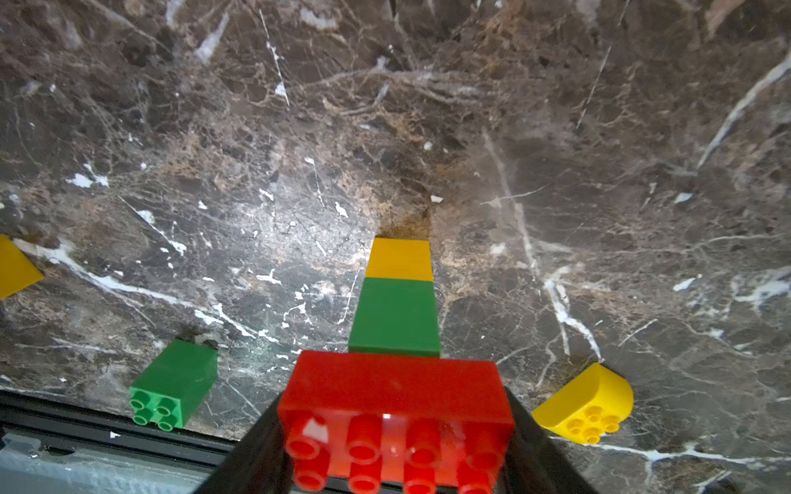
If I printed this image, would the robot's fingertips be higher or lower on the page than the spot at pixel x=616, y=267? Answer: lower
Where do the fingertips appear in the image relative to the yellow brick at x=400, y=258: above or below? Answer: below
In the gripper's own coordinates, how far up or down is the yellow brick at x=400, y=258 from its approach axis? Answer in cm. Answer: up: 2.0
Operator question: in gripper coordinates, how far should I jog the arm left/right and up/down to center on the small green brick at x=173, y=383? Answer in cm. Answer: left: 14.6, then down: 6.8
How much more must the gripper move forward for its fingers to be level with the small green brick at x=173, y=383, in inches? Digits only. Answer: 2.4
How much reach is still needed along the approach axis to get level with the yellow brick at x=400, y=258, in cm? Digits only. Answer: 5.9
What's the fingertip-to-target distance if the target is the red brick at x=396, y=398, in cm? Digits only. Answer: 2.3
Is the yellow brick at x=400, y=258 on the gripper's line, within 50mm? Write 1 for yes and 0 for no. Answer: 1
